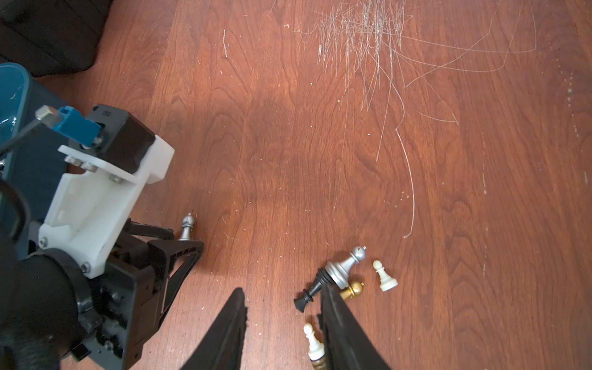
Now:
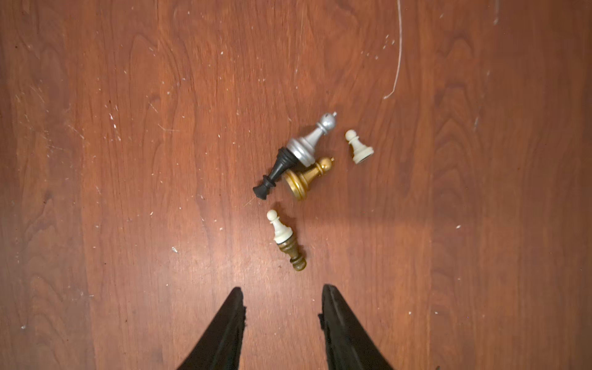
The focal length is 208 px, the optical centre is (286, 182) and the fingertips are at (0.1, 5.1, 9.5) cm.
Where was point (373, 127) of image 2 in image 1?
[396, 260]
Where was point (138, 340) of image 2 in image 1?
out of view
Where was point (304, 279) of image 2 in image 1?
out of view
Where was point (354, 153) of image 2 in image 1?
[381, 281]
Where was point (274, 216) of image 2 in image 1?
[310, 331]
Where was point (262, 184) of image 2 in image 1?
[301, 298]
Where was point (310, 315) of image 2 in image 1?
out of view
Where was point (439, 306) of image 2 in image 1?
out of view
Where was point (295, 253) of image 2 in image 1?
out of view
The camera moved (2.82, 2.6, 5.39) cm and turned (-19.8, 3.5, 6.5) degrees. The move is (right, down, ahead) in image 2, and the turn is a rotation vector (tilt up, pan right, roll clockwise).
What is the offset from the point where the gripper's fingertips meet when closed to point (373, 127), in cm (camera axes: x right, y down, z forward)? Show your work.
Same point in image 1: (396, 260)
Lens distortion: small, but non-square pixels can throw off triangulation
Estimated depth ≈ 16.5 cm
Right of the camera ≈ 6.9 cm
Down from the camera ≈ -4.0 cm
Offset = (right, down, depth) − fingertips = (6.9, -4.0, 16.5) − (0.1, 5.1, 9.5) = (6.8, -9.1, 7.0) cm
Between the fingers? no
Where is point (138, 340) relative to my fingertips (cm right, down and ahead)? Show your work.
Same point in image 1: out of view, so can't triangulate
Estimated depth ≈ 19.0 cm
Right of the camera ≈ -13.6 cm
Down from the camera ≈ 13.5 cm
Offset = (right, down, depth) − fingertips = (-13.6, 13.5, 19.0) − (0.1, 5.1, 9.5) = (-13.7, 8.4, 9.5) cm
Between the fingers? no
